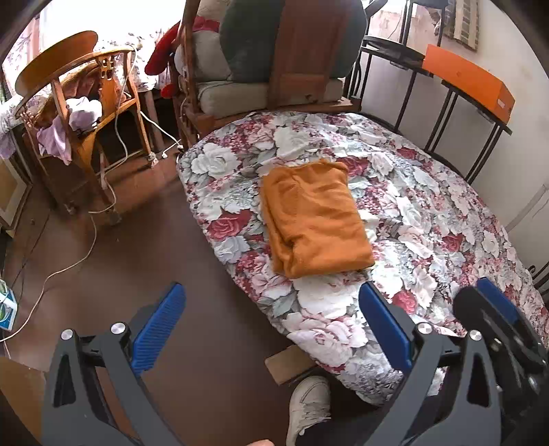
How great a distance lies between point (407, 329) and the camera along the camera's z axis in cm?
6.5

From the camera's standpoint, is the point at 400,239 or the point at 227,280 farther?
the point at 227,280

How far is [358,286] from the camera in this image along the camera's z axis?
0.278 m

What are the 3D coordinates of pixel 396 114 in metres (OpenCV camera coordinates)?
(0.676, -0.611, 0.883)

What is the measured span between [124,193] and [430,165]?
4.301ft

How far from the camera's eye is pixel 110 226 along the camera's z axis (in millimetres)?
740

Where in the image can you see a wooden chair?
[88, 150]

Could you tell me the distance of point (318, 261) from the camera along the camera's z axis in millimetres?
260

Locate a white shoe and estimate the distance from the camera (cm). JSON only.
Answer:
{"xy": [309, 405], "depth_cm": 36.8}

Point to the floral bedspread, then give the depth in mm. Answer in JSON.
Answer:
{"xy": [429, 213], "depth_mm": 410}

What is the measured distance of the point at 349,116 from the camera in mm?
588

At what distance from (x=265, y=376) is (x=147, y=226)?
703 millimetres

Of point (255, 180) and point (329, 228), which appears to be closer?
point (329, 228)

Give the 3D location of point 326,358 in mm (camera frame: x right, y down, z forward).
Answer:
(72, 177, 234)

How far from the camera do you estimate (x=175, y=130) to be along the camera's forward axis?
117.3 cm

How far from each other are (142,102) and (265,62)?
2.702ft

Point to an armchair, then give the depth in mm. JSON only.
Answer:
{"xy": [261, 69], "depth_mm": 397}

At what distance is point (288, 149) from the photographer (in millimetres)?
422

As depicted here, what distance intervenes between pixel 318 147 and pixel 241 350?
56.3 cm

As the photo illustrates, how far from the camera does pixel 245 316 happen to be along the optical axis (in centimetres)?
57.5

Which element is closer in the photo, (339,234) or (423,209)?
(339,234)

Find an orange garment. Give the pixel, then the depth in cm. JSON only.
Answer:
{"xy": [314, 220], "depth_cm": 30.4}

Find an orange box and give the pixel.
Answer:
[470, 82]
